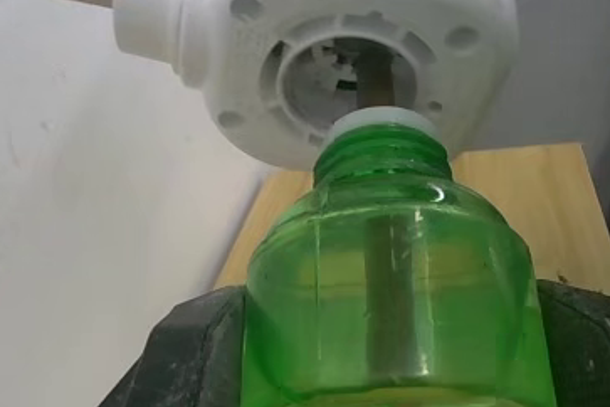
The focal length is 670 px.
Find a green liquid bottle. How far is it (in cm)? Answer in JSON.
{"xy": [395, 348], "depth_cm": 8.1}
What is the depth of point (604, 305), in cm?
8.1
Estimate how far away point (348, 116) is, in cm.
10.1
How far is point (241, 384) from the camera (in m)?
0.09
